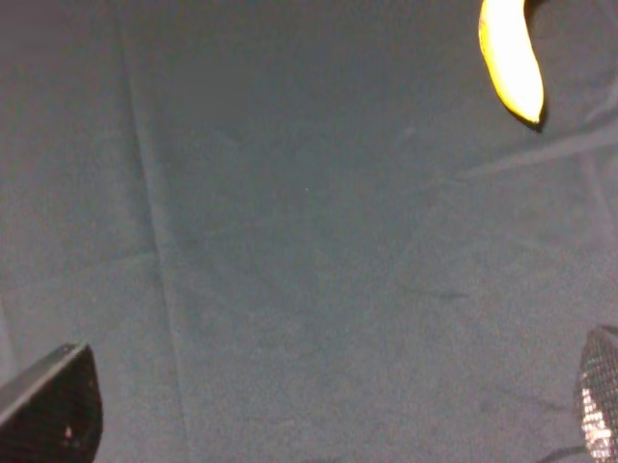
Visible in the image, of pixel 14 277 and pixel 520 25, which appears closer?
pixel 14 277

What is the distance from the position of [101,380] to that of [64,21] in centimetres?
31.6

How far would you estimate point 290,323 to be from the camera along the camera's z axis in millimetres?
364

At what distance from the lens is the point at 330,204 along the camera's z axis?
0.409m

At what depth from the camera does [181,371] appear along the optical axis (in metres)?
0.348

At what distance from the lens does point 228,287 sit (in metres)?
0.376

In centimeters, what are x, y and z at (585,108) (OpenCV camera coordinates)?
(20.9, -9.8, 45.5)

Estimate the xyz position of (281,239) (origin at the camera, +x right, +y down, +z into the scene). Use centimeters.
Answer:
(-2.2, 0.3, 39.4)

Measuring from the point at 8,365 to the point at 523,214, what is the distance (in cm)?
34.3

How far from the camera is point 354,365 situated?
0.352 m

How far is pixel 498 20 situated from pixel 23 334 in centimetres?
40.4

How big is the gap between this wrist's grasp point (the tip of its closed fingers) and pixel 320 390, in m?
0.228

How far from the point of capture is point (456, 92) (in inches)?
18.24

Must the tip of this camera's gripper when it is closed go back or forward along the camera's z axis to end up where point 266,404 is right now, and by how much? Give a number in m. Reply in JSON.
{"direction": "forward", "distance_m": 0.215}

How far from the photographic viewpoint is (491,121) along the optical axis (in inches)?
17.69

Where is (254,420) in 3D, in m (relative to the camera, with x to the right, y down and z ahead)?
(-0.034, 0.105, 0.335)

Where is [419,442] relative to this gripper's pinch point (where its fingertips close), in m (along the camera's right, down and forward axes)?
(0.055, 0.086, 0.206)

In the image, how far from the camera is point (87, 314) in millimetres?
365

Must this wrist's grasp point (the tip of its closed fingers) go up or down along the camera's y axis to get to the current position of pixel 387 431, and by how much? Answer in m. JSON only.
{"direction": "down", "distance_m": 0.081}

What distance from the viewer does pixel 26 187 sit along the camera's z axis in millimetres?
411

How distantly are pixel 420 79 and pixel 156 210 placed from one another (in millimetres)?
231

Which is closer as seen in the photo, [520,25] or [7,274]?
[7,274]

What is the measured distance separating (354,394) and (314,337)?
42 mm

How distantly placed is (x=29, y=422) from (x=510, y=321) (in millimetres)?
320
